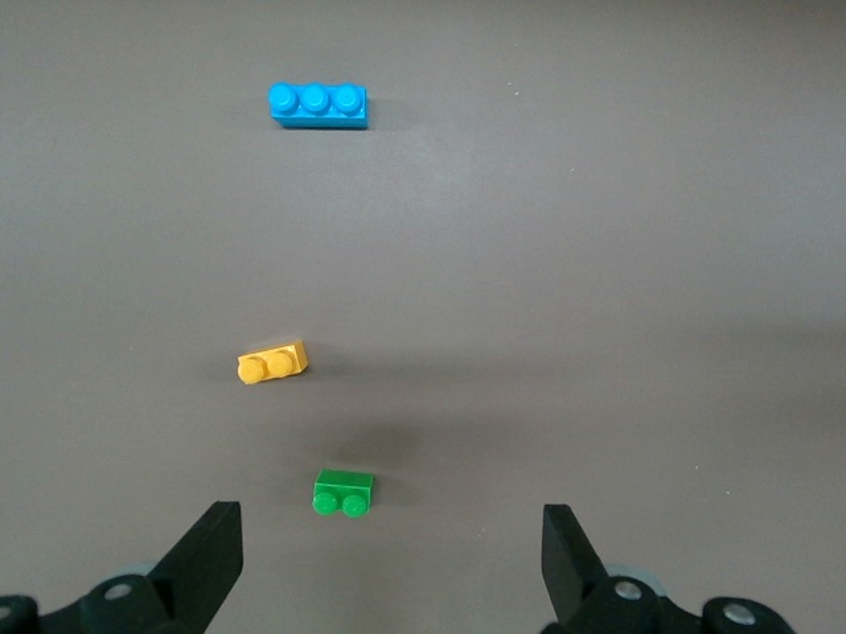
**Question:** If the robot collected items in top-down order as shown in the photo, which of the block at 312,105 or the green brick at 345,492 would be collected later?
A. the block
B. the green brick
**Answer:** B. the green brick

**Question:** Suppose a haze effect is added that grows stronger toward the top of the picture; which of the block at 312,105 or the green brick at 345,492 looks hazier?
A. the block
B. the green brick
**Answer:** A. the block

